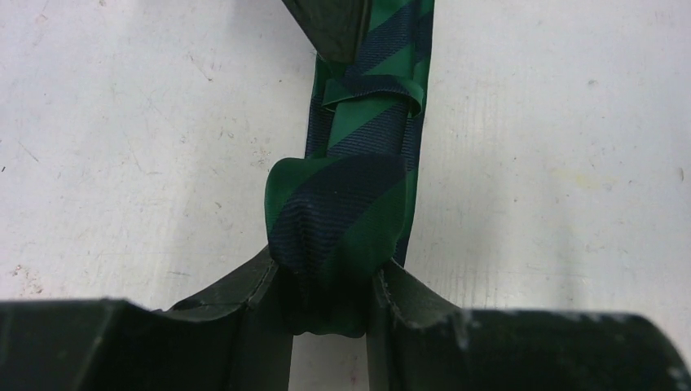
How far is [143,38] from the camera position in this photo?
0.199m

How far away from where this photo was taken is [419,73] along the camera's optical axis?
0.174 meters

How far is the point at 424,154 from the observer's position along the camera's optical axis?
0.557 ft

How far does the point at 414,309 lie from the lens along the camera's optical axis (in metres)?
0.071

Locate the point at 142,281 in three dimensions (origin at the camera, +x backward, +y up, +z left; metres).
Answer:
(-0.162, -0.038, 0.093)

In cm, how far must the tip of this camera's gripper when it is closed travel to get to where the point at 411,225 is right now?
3.8

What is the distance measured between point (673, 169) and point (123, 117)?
272 millimetres

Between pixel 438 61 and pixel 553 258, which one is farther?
pixel 438 61

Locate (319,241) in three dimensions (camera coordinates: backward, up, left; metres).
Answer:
(-0.099, -0.012, 0.007)

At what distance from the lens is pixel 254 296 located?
79 mm

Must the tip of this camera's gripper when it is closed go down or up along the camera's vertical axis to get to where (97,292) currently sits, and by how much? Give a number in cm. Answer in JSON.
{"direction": "down", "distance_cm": 2.6}

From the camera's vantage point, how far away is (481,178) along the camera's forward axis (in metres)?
0.165

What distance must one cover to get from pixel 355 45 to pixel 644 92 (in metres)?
0.151

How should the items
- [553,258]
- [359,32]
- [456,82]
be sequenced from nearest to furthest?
1. [359,32]
2. [553,258]
3. [456,82]

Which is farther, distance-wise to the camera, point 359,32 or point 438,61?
point 438,61

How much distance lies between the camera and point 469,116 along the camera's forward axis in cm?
17.3

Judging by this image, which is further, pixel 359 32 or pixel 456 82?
pixel 456 82

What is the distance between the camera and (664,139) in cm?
16.4

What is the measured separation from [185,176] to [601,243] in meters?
0.196

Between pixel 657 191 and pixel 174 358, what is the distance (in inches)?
7.90

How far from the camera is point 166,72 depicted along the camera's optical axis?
192 mm

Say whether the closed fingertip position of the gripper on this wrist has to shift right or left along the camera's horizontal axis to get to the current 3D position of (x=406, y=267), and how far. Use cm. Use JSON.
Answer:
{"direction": "right", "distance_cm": 3.3}

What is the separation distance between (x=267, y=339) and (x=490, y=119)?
5.81 inches

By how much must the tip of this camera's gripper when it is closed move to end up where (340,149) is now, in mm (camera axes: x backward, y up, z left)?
(-11, 40, -4)

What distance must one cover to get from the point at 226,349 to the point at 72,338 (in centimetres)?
2.3

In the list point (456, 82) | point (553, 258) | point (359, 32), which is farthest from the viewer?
point (456, 82)

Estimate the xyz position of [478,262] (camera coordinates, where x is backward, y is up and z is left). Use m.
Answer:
(-0.155, -0.028, -0.059)
